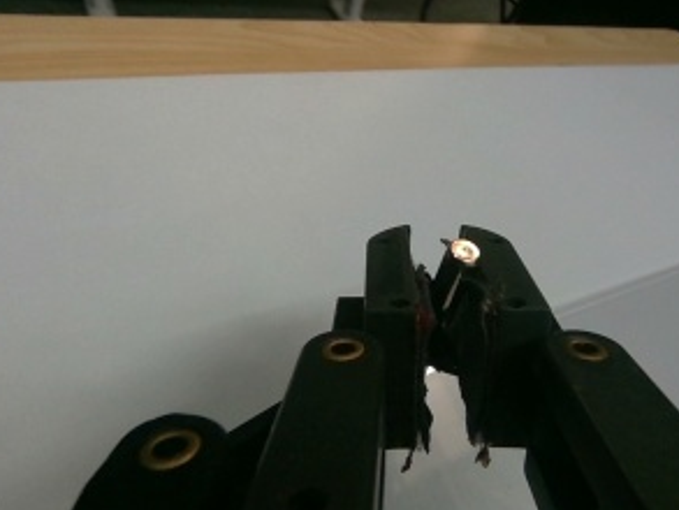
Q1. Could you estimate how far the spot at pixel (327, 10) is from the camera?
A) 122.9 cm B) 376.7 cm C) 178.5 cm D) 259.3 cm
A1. C

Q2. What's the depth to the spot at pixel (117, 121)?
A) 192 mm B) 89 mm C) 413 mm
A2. A

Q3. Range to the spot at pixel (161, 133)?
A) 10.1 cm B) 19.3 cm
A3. B

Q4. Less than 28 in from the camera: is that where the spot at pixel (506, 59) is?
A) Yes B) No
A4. A

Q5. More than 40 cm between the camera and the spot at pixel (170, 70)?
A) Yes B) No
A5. B

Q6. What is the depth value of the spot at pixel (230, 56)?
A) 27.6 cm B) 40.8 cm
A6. A

